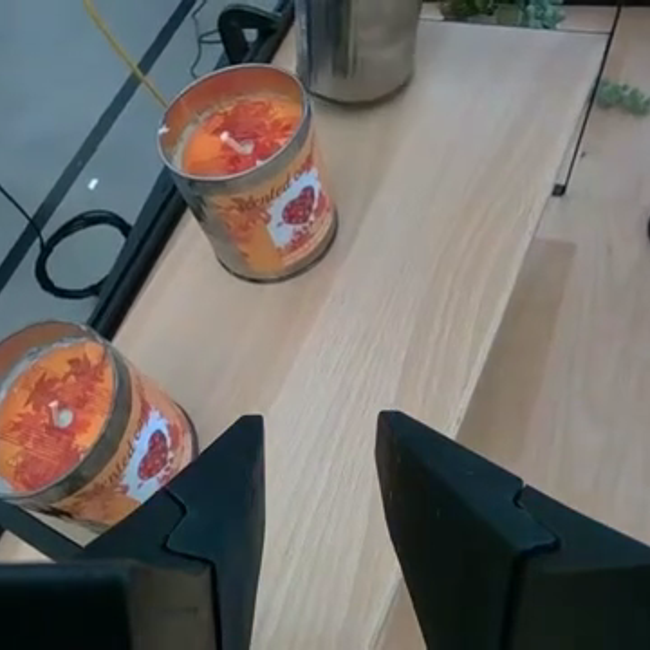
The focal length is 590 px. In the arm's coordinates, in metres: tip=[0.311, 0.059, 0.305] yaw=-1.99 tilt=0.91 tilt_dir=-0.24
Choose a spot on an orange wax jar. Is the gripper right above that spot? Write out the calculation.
Orange wax jar: at (73, 436)
Going straight down, the gripper lands at: (371, 573)
Offset right in the picture ≈ -0.113 m
Offset up in the picture ≈ 0.046 m
Picture right, in the arm's axes = (cos(yaw), sin(yaw)) = (cos(-1.99), sin(-1.99)) = (-0.407, -0.913)
Picture up, in the arm's axes = (-sin(yaw), cos(yaw)) = (0.913, -0.407)
Move = offset right · picture right + offset up · picture up = -0.113 · (-0.407, -0.913) + 0.046 · (0.913, -0.407) = (0.088, 0.084) m
Target = tip + move = (0.311, 0.059) + (0.088, 0.084) = (0.399, 0.143) m
Length of the move = √(0.088² + 0.084²) = 0.122 m
Lined up (within 0.02 m)? 0.122 ≥ 0.02, so no
